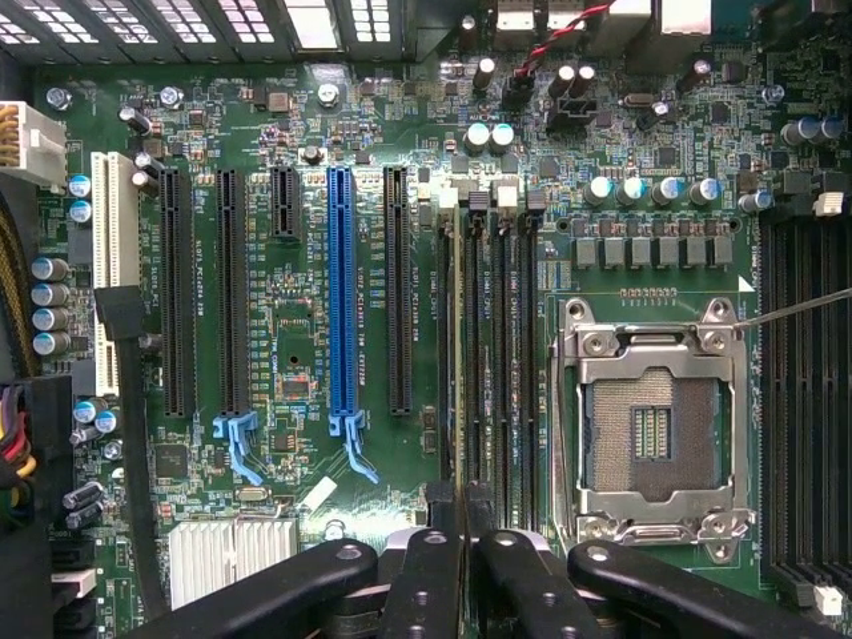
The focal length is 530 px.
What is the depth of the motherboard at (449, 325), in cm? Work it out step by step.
Real size: about 27.5 cm
Endpoints: (36, 349), (765, 307)
Size in the image = sqrt((765 - 36)^2 + (349 - 307)^2) = 730 px
Distance from the camera = focal length * real size / size in the image = 530 * 27.5 / 730 = 20.0 cm
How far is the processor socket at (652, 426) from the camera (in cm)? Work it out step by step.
Real size: about 8.3 cm
Endpoints: (652, 324), (652, 543)
Size in the image = 543 - 324 = 219 px
Distance from the camera = focal length * real size / size in the image = 530 * 8.3 / 219 = 20.1 cm
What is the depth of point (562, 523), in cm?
20.0
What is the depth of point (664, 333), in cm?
19.8
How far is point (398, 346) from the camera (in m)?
0.196
